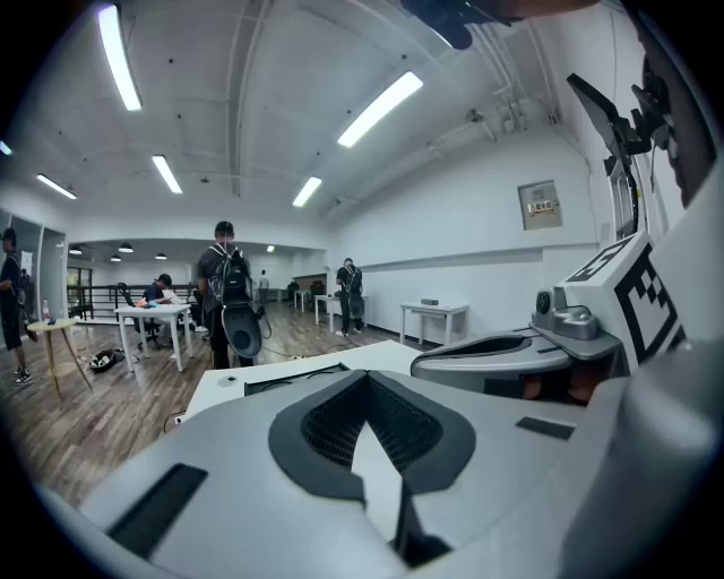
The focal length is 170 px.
Is the spot at pixel x=364, y=283 located more distant from the camera compared to the spot at pixel x=267, y=343?

yes

How far is the spot at pixel x=371, y=176 from me, looking through this camera (m)? Use a full sentence.

Seen from the camera, the spot at pixel x=371, y=176 lies at a depth of 3.2 m.

Say how far the spot at pixel x=371, y=176 is from the spot at pixel x=442, y=207. (Unit: m) Use a full sentence.

The estimated distance from the spot at pixel x=442, y=207 to the spot at pixel x=371, y=176 is 1.7 m.

depth of the spot at pixel x=442, y=207
(Unit: m) Use a full sentence.

The z-distance from the camera to the spot at pixel x=442, y=207 is 2.3 m.

Which is nearer to us in this shot, the spot at pixel x=370, y=309 or the spot at pixel x=320, y=139? Use a full sentence.

For the spot at pixel x=370, y=309 versus the spot at pixel x=320, y=139, closer to the camera is the spot at pixel x=320, y=139.

Please report the distance between the lens and the spot at pixel x=226, y=205. (Unit: m) Use a full sentence.

From the lens, the spot at pixel x=226, y=205 is about 3.3 m away.

How far do you reckon the spot at pixel x=370, y=309 is from the spot at pixel x=320, y=139 (m)? Use a full sentence.

As the crow flies, the spot at pixel x=370, y=309 to the spot at pixel x=320, y=139 is 3.4 m.

